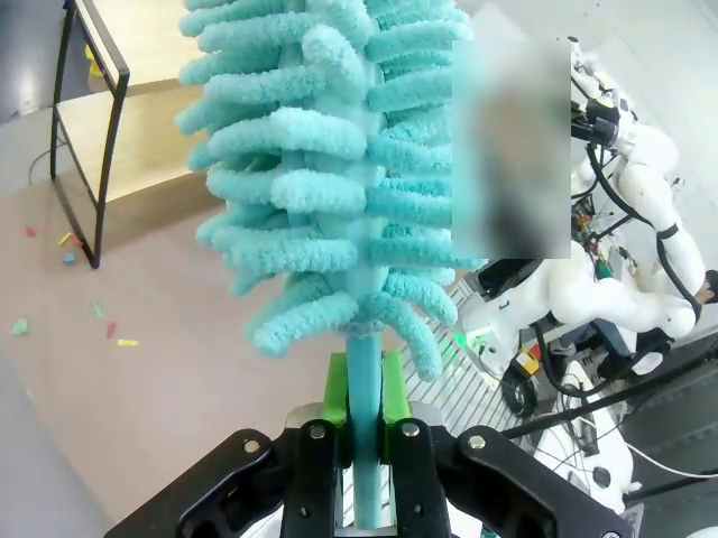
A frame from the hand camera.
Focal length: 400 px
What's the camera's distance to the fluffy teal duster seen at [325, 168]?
approximately 0.087 m
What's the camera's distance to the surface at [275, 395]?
approximately 0.636 m
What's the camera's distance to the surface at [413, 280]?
approximately 0.108 m
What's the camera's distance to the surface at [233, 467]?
approximately 0.089 m
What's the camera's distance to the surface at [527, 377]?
approximately 1.140 m
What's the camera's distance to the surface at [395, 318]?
approximately 0.107 m
